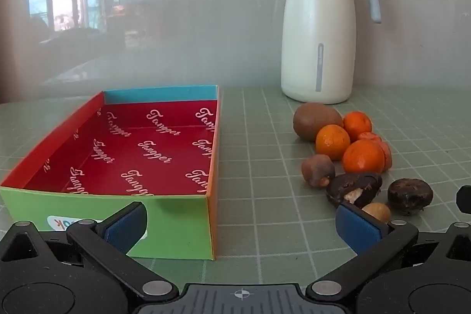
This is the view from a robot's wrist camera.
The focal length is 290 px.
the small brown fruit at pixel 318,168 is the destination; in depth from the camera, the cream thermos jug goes closer
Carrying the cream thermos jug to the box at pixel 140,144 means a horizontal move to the left in the frame.
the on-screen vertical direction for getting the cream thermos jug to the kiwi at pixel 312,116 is down
